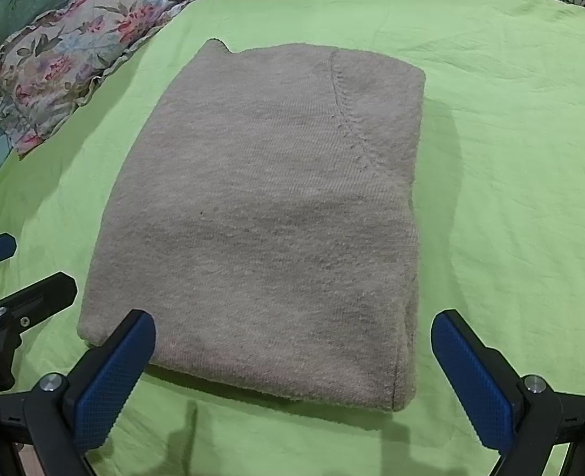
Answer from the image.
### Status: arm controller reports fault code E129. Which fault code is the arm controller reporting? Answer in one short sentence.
The arm controller is reporting fault code E129.

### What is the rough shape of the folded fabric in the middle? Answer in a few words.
Roughly rectangular, narrower at the top

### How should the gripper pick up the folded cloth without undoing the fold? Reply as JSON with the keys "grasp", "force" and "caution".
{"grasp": "pinch all the layers together at an edge", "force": "gentle but firm", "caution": "lift slowly and support it from below so it doesn't unfold"}

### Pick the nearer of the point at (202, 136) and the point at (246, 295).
It's the point at (246, 295).

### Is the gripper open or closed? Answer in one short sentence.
The gripper is open, with its two blue-padded fingers wide apart.

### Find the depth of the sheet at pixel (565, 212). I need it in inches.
Looks like 7.1 in.

